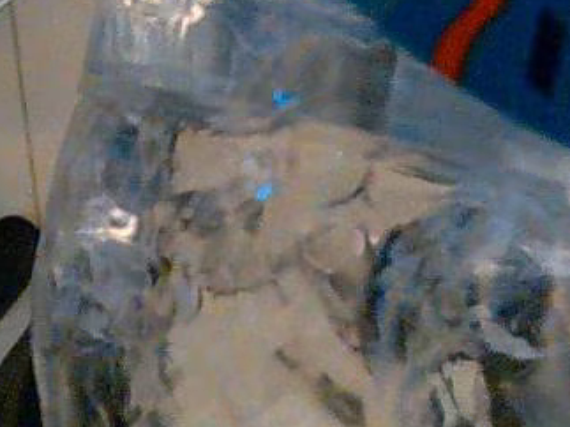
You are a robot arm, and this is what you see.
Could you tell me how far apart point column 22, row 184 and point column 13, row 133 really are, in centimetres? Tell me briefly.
5.2cm
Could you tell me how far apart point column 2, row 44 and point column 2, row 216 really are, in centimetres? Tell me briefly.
17.3cm
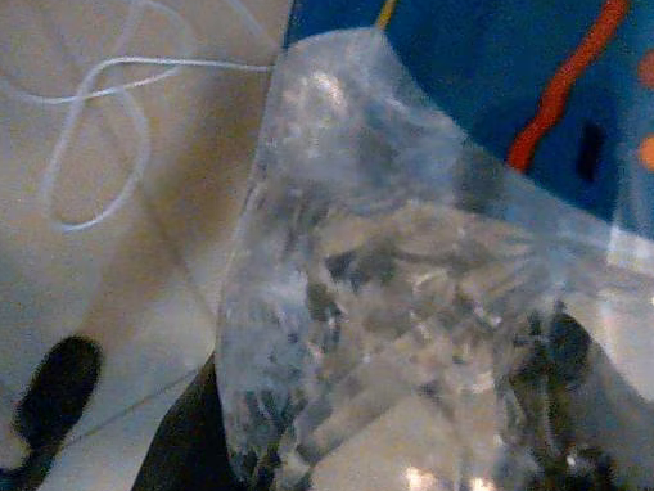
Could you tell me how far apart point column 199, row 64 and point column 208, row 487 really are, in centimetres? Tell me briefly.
69.4cm
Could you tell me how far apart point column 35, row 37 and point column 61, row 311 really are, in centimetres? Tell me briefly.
35.8cm
